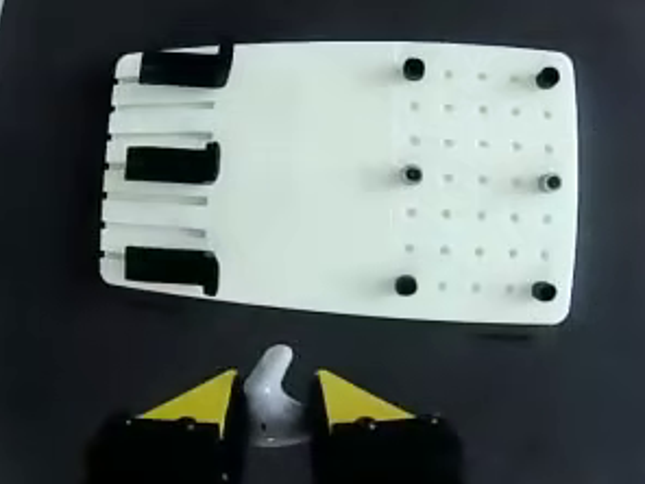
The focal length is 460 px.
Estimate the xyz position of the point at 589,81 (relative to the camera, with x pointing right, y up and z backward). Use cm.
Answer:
(16.7, 9.5, -23.8)

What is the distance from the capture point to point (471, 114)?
246 mm

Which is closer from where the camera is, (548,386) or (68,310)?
(548,386)

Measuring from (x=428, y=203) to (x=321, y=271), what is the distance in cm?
7.1

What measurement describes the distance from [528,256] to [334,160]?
0.124 m

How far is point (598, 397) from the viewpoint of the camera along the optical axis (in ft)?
0.800

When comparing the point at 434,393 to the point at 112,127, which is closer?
the point at 434,393

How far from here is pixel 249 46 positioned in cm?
26.5

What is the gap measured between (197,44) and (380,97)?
0.127 metres

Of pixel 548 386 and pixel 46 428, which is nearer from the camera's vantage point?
pixel 548 386

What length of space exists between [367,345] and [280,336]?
5.2 cm

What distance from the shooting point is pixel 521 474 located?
0.830ft

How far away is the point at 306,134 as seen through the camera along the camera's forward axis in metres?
0.262

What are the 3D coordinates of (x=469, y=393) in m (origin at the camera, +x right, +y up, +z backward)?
(0.089, -0.091, -0.257)

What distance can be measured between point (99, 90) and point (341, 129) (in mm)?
179

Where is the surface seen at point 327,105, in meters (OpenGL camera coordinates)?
(0.004, 0.079, -0.259)

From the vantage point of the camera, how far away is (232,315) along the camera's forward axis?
27.9 cm

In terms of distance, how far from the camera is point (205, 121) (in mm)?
271

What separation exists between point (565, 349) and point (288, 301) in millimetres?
171

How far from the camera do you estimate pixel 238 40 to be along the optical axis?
272 mm

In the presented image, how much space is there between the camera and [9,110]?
0.306 m
